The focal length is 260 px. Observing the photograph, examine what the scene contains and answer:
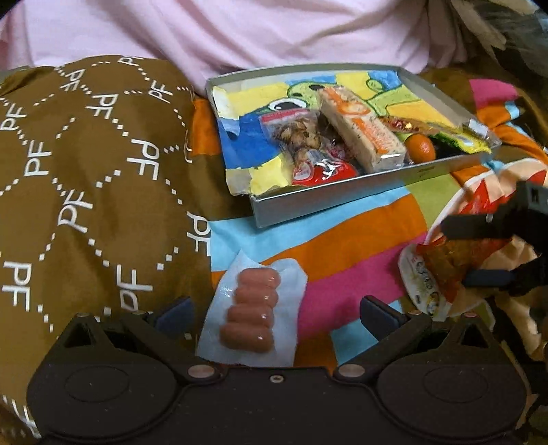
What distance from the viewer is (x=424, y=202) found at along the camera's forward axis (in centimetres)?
21.9

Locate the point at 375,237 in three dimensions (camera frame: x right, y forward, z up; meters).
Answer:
(0.081, 0.202, -0.001)

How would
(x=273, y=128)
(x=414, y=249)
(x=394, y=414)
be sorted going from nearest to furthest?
1. (x=394, y=414)
2. (x=414, y=249)
3. (x=273, y=128)

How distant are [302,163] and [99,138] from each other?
0.566 ft

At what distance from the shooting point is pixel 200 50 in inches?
10.95

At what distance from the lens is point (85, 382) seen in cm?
4.4

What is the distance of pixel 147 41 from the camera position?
0.235 meters

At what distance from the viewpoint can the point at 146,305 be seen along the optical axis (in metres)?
0.147

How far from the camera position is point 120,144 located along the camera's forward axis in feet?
0.523

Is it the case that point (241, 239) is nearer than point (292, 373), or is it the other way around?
point (292, 373)

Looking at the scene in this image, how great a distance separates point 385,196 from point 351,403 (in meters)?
0.212

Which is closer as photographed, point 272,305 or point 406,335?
point 406,335

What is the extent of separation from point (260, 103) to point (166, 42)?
163mm

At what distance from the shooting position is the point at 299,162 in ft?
0.726

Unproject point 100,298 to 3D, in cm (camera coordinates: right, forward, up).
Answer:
(-10.4, 12.3, -3.7)

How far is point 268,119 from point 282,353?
250mm

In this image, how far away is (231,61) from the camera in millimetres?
301

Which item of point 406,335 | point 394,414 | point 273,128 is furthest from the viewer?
point 273,128

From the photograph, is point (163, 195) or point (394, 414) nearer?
point (394, 414)

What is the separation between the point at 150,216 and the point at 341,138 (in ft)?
0.639

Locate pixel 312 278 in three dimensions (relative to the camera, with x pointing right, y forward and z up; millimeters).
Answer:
(26, 189, -31)

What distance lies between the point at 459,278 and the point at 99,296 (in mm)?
272

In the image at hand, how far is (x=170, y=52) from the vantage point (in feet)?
0.833
